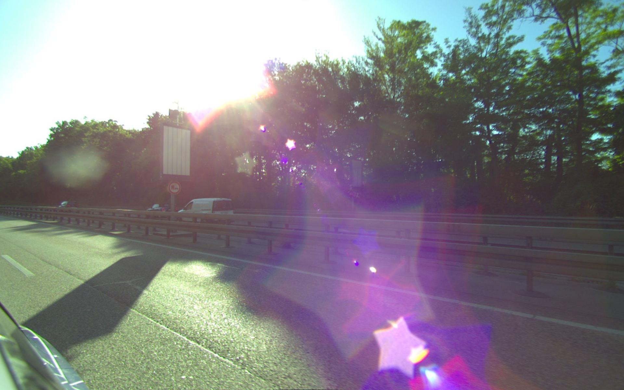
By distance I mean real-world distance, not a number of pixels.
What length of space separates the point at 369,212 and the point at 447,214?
6.08 meters

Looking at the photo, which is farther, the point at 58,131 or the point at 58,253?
the point at 58,131

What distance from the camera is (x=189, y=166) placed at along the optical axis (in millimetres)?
14679

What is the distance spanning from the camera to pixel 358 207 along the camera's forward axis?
25932mm

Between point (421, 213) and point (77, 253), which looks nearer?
point (77, 253)

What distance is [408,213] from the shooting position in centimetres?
2259

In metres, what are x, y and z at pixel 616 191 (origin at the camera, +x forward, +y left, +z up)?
(15.75, -15.03, 0.13)

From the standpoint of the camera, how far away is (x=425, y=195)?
22.0 meters

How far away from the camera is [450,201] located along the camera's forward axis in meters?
20.8

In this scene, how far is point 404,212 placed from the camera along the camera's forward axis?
22.7 meters

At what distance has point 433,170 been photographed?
22511 mm

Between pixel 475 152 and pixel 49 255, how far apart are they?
21604 millimetres

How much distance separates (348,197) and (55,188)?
3311 inches

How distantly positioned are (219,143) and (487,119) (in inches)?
888

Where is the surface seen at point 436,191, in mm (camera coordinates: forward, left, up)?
(21524, -8600, 160)

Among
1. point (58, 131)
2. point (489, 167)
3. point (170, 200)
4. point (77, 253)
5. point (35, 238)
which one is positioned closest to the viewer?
point (77, 253)

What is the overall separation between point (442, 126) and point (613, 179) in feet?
30.5

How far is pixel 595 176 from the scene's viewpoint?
17757 millimetres

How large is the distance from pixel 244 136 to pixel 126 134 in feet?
144

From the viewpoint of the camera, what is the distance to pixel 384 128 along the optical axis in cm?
2295

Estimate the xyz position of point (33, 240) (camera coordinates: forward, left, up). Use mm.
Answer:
(12965, 10928, -1808)

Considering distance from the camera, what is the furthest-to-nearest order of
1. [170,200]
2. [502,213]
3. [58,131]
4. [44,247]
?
[58,131] → [170,200] → [502,213] → [44,247]

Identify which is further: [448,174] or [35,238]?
[448,174]
